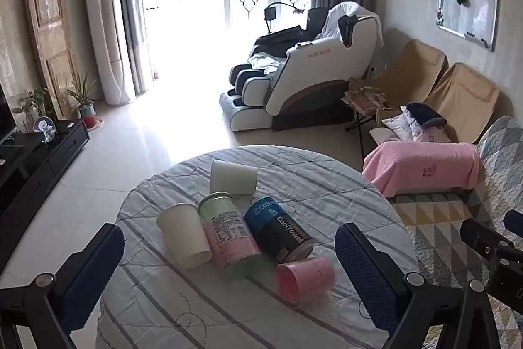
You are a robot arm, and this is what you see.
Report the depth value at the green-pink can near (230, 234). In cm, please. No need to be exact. Roughly 35 centimeters from the viewpoint.
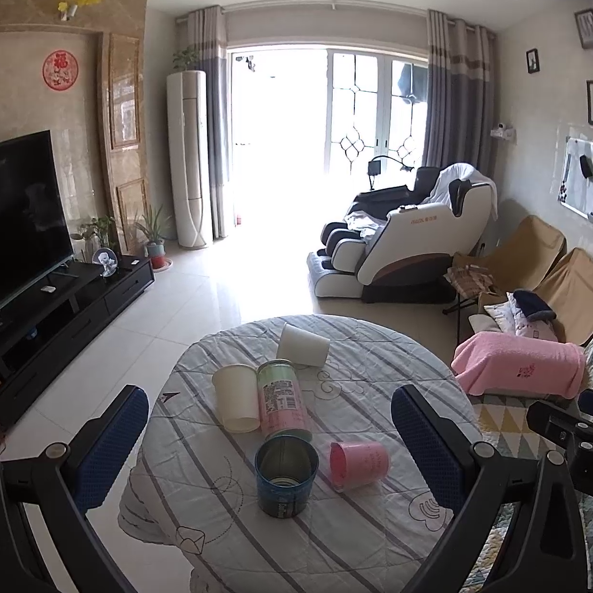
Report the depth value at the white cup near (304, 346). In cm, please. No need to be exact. Roughly 50 centimeters from the viewpoint.
